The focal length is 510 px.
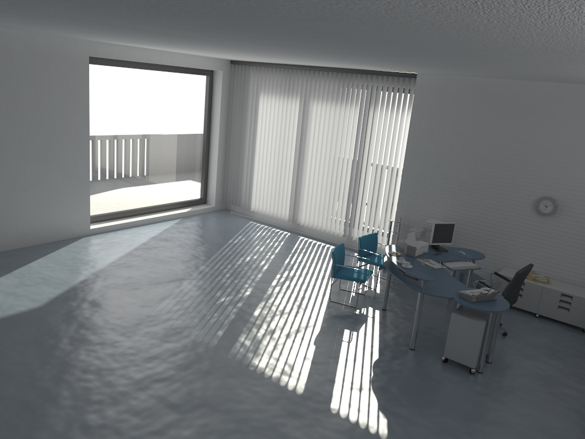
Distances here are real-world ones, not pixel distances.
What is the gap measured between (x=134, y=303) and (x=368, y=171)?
4691mm

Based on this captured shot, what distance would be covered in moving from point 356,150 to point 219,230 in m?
3.03

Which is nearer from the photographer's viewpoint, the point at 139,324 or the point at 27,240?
the point at 139,324

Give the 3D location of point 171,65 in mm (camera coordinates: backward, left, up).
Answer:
(-9460, 2256, 2875)

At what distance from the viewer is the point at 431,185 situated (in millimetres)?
8255

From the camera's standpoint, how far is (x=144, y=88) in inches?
369

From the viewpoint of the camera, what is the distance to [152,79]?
9.47 m

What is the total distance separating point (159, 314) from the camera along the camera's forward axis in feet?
20.1

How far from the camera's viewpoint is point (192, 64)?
383 inches

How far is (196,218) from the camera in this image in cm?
1045

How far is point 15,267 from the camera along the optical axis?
23.3 ft

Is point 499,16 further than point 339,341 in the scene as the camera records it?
No

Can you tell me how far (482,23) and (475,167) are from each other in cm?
570

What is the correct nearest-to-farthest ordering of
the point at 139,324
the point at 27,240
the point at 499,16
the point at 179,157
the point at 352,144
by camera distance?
the point at 499,16
the point at 139,324
the point at 27,240
the point at 352,144
the point at 179,157

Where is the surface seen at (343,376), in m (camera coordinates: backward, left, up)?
(-5.20, -0.52, -1.61)

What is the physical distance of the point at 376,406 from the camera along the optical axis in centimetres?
476

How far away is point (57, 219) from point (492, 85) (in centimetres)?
709

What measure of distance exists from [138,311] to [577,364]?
17.2ft

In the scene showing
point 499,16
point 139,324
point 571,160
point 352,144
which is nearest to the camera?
point 499,16

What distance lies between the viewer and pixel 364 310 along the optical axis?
6816 millimetres

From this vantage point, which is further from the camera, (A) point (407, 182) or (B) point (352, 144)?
(B) point (352, 144)

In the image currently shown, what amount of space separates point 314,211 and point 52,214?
4.59 m

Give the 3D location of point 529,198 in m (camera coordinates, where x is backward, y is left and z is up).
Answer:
(-7.40, -3.46, 0.31)
